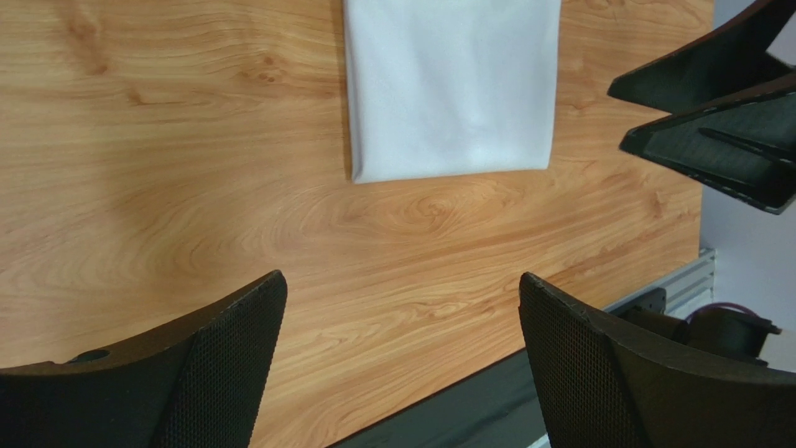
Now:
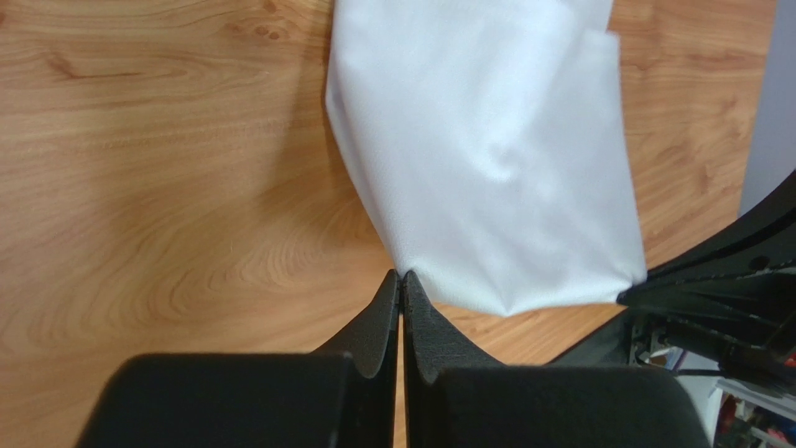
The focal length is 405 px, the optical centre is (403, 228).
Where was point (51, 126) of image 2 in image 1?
[124, 133]
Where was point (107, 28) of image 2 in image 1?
[164, 74]
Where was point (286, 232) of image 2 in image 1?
[276, 217]
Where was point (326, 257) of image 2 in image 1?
[306, 239]
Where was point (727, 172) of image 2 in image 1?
[680, 199]
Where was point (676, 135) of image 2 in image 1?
[620, 164]
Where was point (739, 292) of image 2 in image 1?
moved
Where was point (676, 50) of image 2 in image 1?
hidden
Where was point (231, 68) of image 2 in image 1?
[241, 100]
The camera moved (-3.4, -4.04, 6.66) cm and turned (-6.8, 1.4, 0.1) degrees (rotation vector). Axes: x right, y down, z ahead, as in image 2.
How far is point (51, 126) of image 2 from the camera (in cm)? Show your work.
Match in image 1: (124, 133)
Lens distortion: small
Corrected for the turn = (124, 133) rotated by (6.8, -1.4, -0.1) degrees = (98, 79)
Shift in x = 98 − 51 = 47 px
Pixels from centre = 98 − 403 = -305 px
Depth = (focal length × move right − pixels from centre × move ahead) ÷ shift = (405 × (-3.4) − (-305) × 6.66) ÷ 47 = (-1377 − (-2031.3)) ÷ 47 = 654.3 ÷ 47 = 13.9 cm
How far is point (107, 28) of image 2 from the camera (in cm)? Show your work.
Match in image 1: (164, 74)
Lens distortion: small
Corrected for the turn = (164, 74) rotated by (6.8, -1.4, -0.1) degrees = (136, 14)
Shift in x = 136 − 107 = 29 px
Pixels from centre = 136 − 403 = -267 px
Depth = (focal length × move right − pixels from centre × move ahead) ÷ shift = (405 × (-3.4) − (-267) × 6.66) ÷ 29 = (-1377 − (-1778.22)) ÷ 29 = 401.22 ÷ 29 = 13.8 cm
